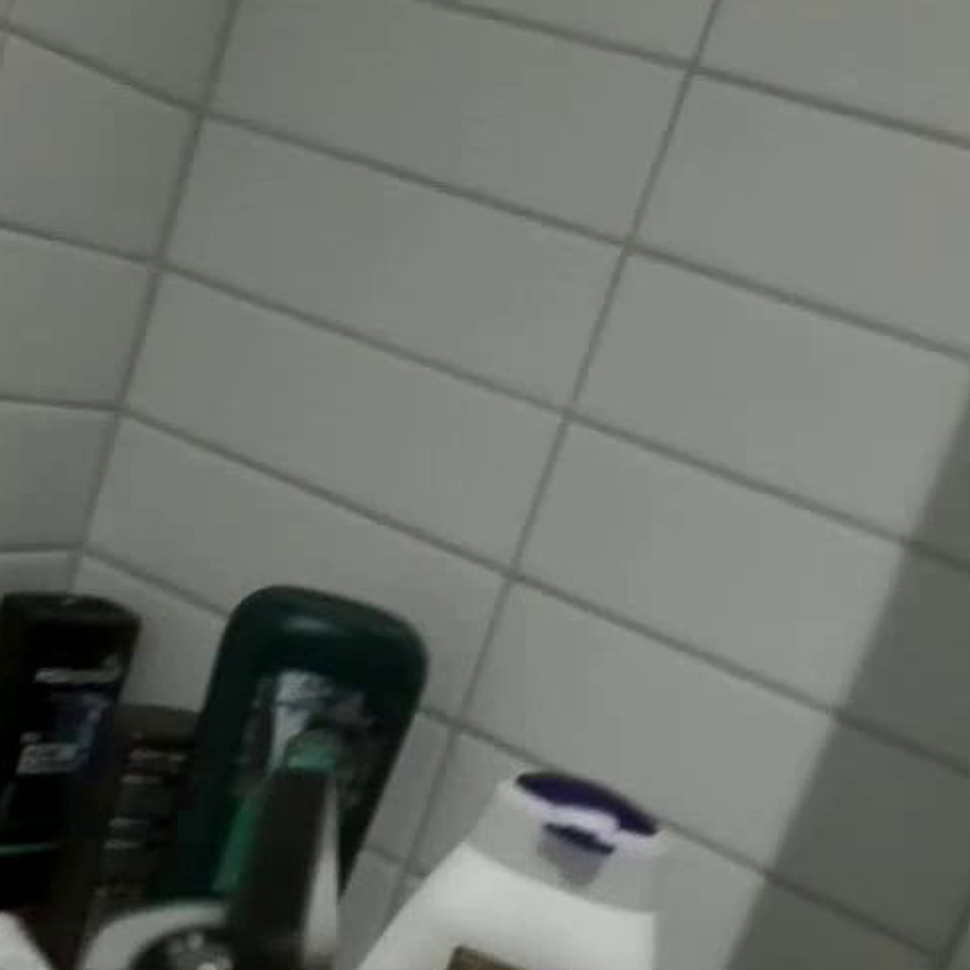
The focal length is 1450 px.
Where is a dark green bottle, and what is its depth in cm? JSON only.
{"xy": [317, 680], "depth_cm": 59.1}
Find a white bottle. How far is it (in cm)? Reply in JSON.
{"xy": [510, 957], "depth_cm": 47.3}
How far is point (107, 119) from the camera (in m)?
0.626
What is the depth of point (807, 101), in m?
0.578
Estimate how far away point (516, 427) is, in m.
0.643
